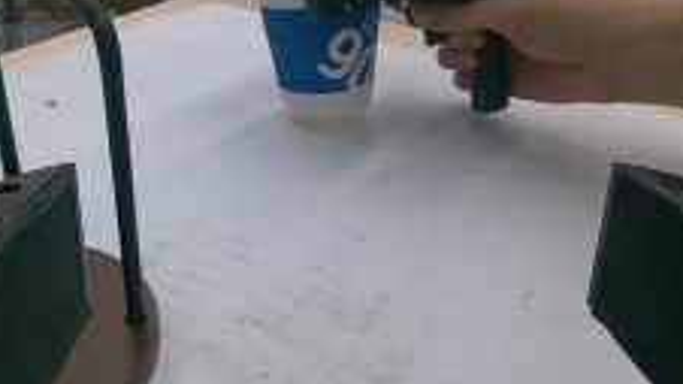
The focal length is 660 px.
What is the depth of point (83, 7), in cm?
19.7
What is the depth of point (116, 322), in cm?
24.9
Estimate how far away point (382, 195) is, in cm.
35.6
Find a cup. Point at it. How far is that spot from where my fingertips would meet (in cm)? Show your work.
Where the fingertips would meet: at (337, 236), depth ≈ 11.4 cm
Cup: at (321, 49), depth ≈ 38.1 cm
Forward = object depth - fingertip depth = 38.1 - 11.4 = 26.7 cm
Right of the fingertips ≈ 1.4 cm
Down from the fingertips ≈ -9.1 cm
Distance = sqrt(forward^2 + right^2 + down^2) = sqrt(26.7^2 + 1.4^2 + (-9.1)^2) = 28.2 cm
